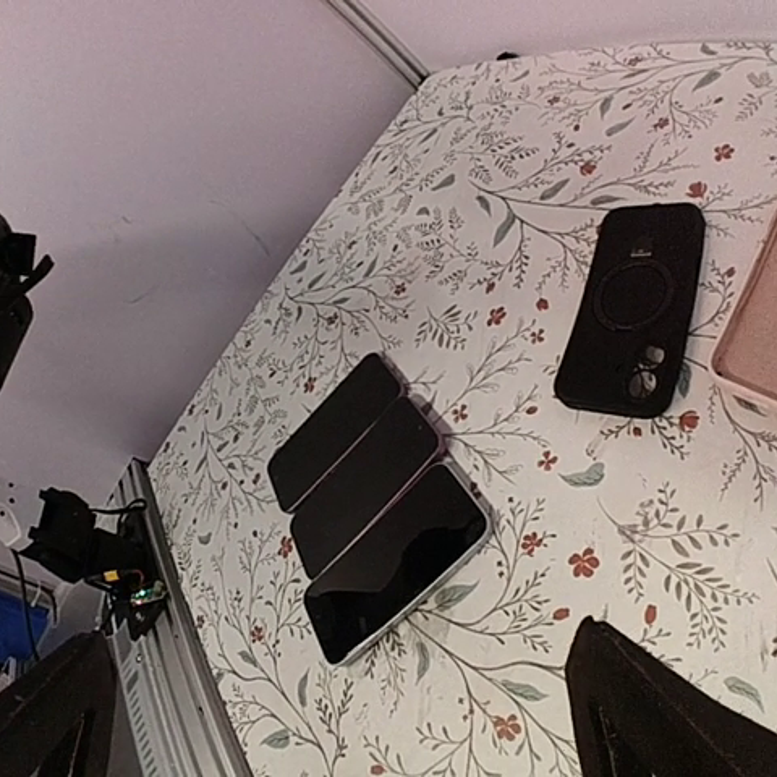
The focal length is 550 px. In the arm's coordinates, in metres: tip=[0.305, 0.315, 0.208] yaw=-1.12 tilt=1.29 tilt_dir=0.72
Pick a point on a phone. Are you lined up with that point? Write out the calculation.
Phone: pixel (433, 530)
Where the gripper would land if it went straight down: (640, 704)
Error right in the picture ≈ -0.097 m
Error up in the picture ≈ 0.136 m
Picture right, in the arm's axes = (cos(yaw), sin(yaw)) = (cos(-1.12), sin(-1.12)) = (0.436, -0.900)
Picture up, in the arm's axes = (-sin(yaw), cos(yaw)) = (0.900, 0.436)
Move = error right × picture right + error up × picture up = -0.097 × (0.436, -0.900) + 0.136 × (0.900, 0.436) = (0.080, 0.147) m
Target = tip + move = (0.305, 0.315) + (0.080, 0.147) = (0.385, 0.462) m
Length of the move = √(0.080² + 0.147²) = 0.167 m
Lined up (within 0.02 m)? 0.167 ≥ 0.02, so no
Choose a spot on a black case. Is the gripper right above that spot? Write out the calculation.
Black case: pixel (627, 343)
Where the gripper would land if it went straight down: (640, 704)
Error right in the picture ≈ 0.059 m, after correcting for the viewing angle (in raw pixels, the point is left of the landing spot)
Error up in the picture ≈ 0.185 m
Picture right, in the arm's axes = (cos(yaw), sin(yaw)) = (cos(-1.12), sin(-1.12)) = (0.436, -0.900)
Picture up, in the arm's axes = (-sin(yaw), cos(yaw)) = (0.900, 0.436)
Move = error right × picture right + error up × picture up = 0.059 × (0.436, -0.900) + 0.185 × (0.900, 0.436) = (0.192, 0.028) m
Target = tip + move = (0.305, 0.315) + (0.192, 0.028) = (0.497, 0.343) m
Length of the move = √(0.192² + 0.028²) = 0.194 m
Lined up (within 0.02 m)? 0.194 ≥ 0.02, so no
